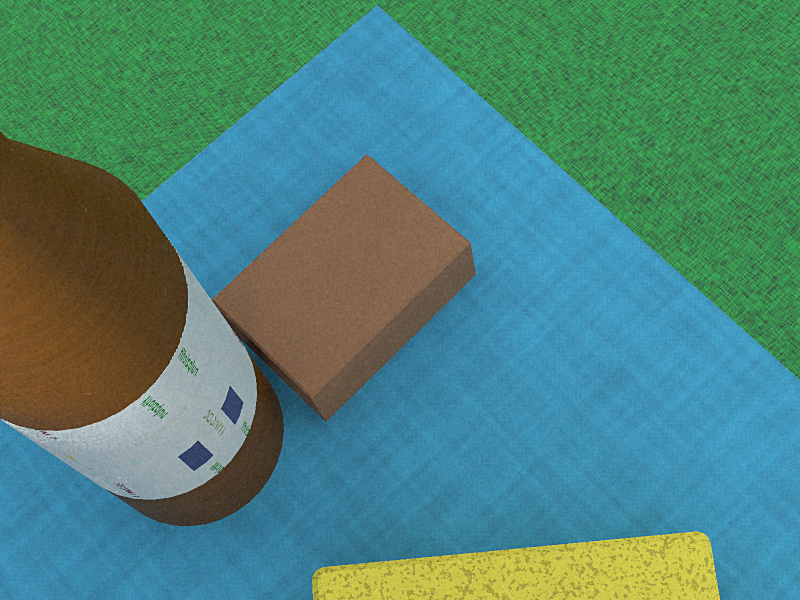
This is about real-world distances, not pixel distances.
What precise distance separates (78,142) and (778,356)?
71.6 centimetres

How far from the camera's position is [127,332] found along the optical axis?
0.910 ft

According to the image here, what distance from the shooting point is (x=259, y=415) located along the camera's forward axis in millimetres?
380

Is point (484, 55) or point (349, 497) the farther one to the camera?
point (484, 55)

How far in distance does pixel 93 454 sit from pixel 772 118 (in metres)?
1.015

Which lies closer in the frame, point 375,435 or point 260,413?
point 260,413

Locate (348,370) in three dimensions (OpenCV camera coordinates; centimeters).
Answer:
(-1.6, 2.2, 39.4)

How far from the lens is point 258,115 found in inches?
17.98

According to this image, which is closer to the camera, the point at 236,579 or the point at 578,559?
the point at 578,559

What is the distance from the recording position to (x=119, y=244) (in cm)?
27.3

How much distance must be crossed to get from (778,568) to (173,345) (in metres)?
0.197

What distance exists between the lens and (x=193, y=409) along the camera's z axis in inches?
12.88

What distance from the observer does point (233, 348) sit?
1.153ft

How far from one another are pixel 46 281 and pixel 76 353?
0.83 inches

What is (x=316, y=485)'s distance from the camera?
40.5 centimetres

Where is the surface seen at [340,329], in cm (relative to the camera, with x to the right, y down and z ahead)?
(-1.8, 0.9, 39.3)

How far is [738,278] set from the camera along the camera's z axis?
3.801 ft
